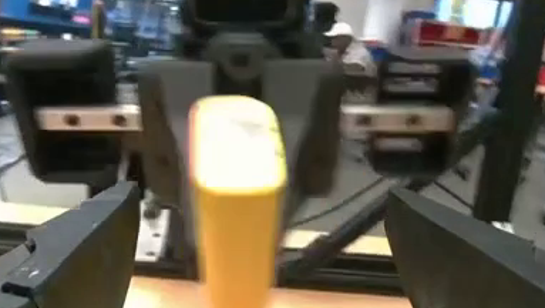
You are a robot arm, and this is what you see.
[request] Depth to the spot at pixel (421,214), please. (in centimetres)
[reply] The depth of the spot at pixel (421,214) is 9.3 centimetres.
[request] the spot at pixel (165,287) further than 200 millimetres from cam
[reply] Yep
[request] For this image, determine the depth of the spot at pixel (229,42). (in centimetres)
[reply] Looking through the camera, the spot at pixel (229,42) is about 18.4 centimetres away.
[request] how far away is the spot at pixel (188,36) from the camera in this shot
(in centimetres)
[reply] Measured from the camera, the spot at pixel (188,36) is 19.2 centimetres away.
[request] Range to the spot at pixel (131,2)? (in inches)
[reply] In camera coordinates, the spot at pixel (131,2) has a depth of 180.6 inches.
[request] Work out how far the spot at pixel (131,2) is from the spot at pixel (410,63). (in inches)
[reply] A straight line from the spot at pixel (131,2) to the spot at pixel (410,63) would be 193.1 inches long.
